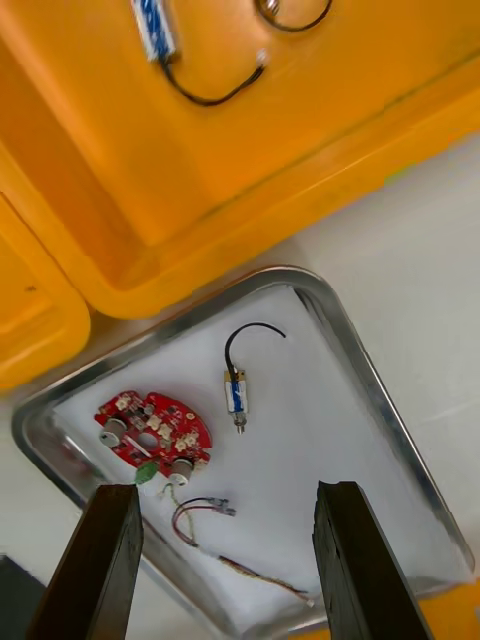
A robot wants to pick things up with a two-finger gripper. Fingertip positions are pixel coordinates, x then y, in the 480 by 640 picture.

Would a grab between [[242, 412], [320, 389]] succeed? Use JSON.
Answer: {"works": false, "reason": "finger_hits_object"}

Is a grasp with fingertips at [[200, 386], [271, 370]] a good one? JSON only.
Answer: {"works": true}

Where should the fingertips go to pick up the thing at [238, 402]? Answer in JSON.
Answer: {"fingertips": [[213, 400], [261, 398]]}

